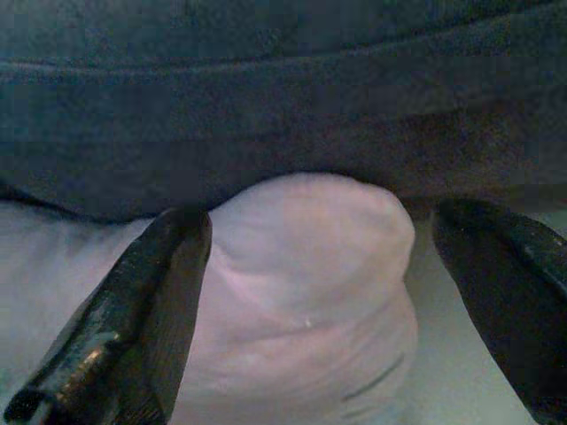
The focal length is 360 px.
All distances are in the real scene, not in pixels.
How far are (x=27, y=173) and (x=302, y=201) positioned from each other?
0.172m

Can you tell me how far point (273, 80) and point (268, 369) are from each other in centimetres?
18.2

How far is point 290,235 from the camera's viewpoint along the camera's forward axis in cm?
19.8

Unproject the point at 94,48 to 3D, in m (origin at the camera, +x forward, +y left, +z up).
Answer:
(0.151, 0.081, 0.070)

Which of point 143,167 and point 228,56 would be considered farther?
point 143,167

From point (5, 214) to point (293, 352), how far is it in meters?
0.269

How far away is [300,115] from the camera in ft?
0.540

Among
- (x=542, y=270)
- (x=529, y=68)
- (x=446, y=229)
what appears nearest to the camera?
(x=542, y=270)

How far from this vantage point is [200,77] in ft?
0.504

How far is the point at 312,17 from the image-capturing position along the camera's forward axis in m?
0.135

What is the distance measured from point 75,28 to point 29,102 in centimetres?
4.8

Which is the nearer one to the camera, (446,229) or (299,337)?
(446,229)

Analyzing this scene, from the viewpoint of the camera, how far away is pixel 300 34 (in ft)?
0.456

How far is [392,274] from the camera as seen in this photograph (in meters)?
0.211

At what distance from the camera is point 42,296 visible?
10.30 inches

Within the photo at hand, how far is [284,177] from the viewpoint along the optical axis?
0.200 meters

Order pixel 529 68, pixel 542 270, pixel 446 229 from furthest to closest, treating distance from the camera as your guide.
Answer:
pixel 529 68 > pixel 446 229 > pixel 542 270

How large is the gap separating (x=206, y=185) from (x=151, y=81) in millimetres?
70

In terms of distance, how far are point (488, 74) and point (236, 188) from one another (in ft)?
0.453

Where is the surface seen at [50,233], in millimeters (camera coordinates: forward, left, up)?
(291, 191, -19)

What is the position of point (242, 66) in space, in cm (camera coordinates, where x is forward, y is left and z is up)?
(14.9, 1.7, 6.1)

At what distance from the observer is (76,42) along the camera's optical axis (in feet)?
0.493

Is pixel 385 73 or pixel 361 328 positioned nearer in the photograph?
pixel 385 73
